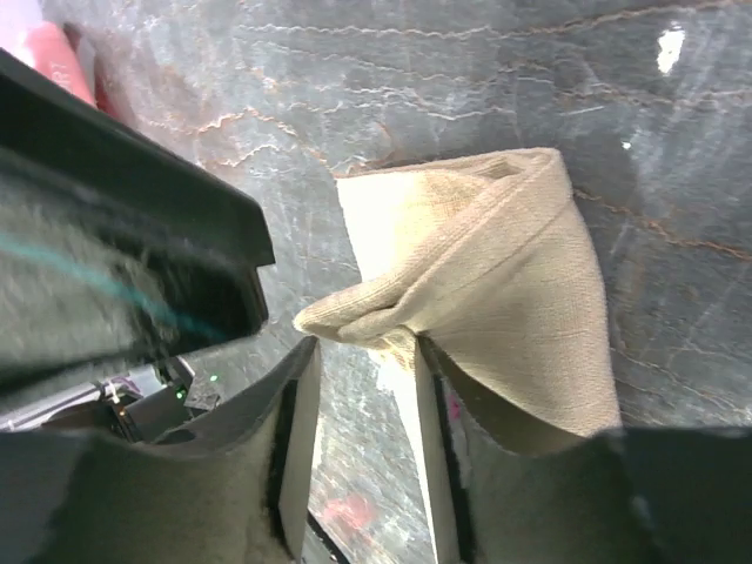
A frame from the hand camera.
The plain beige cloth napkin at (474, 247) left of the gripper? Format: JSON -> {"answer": false}
